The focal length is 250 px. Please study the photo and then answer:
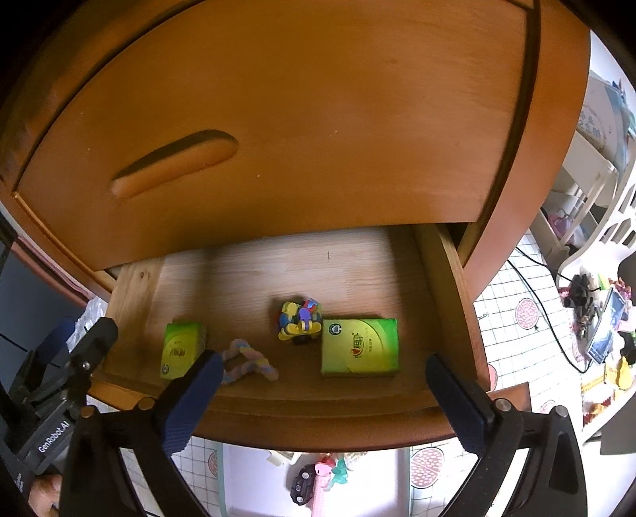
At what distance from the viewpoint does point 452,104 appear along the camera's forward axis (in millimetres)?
77

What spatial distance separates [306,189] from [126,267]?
0.257 metres

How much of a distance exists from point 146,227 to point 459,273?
0.781 ft

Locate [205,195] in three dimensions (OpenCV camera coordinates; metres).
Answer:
(-0.069, -0.050, 0.125)

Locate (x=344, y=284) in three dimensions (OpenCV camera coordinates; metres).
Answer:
(0.022, 0.005, 0.249)

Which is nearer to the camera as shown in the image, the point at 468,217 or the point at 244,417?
the point at 244,417

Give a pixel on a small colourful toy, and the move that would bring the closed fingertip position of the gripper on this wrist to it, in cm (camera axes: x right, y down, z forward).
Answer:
[300,320], offset (-1.9, -0.4, 6.7)

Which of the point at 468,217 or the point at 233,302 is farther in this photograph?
the point at 233,302

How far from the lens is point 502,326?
35.3 centimetres

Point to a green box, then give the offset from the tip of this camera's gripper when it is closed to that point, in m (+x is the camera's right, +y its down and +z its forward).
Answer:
[181, 350], offset (-0.142, 0.033, 0.078)

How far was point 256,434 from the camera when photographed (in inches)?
3.96

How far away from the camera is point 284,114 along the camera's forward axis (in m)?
0.088

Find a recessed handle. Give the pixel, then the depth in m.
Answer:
(175, 167), 0.106 m

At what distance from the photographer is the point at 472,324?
14.6 cm

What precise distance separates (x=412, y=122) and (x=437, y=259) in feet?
0.450

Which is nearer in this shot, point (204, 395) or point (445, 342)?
point (204, 395)

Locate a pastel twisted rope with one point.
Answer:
(248,364)

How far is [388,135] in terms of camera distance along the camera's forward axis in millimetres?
97

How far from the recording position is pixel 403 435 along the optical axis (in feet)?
0.297

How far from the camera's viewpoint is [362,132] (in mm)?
96

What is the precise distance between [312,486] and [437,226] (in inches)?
14.43
